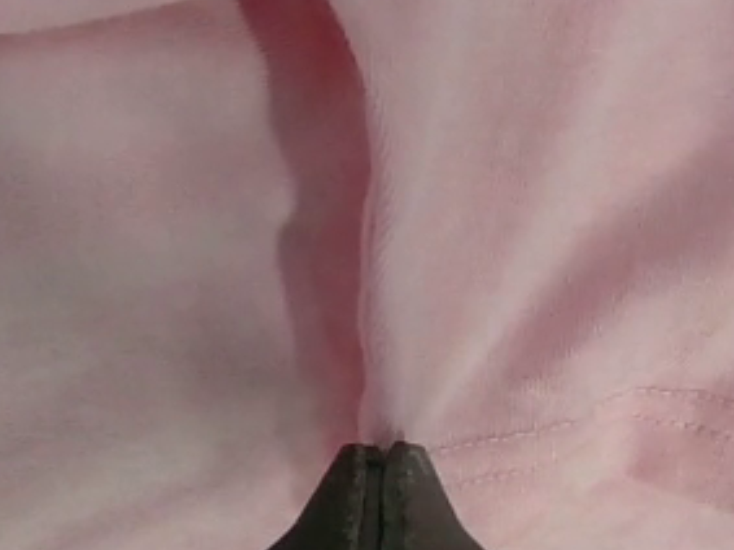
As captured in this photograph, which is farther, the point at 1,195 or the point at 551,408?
the point at 551,408

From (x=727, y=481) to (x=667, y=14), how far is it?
0.302 ft

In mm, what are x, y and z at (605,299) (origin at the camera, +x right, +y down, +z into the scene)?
(38, 4, 163)

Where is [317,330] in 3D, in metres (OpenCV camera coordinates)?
(-0.007, 0.008, 0.151)

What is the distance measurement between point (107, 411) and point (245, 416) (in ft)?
0.068

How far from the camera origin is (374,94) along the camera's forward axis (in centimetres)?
13.2

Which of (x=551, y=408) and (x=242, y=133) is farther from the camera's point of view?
(x=551, y=408)

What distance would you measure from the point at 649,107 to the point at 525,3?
0.029 meters

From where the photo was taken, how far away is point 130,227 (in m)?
0.134

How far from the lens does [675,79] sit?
0.502 feet

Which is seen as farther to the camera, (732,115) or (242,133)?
(732,115)

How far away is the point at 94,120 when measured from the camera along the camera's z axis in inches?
4.97

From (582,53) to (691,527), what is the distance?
0.349 feet

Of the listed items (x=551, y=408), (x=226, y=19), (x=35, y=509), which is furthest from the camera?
(x=551, y=408)

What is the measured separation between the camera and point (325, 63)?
0.133 m

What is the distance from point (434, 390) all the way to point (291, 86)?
0.051 metres

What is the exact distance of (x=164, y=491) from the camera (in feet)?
0.505

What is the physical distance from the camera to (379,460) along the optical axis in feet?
0.441

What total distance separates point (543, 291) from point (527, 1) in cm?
4.5

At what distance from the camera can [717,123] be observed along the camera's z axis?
159mm

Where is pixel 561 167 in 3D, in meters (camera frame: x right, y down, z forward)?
(0.029, -0.016, 0.150)

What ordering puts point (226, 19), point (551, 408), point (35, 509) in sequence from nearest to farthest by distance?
point (226, 19) < point (35, 509) < point (551, 408)

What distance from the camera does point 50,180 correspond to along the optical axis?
0.127 metres
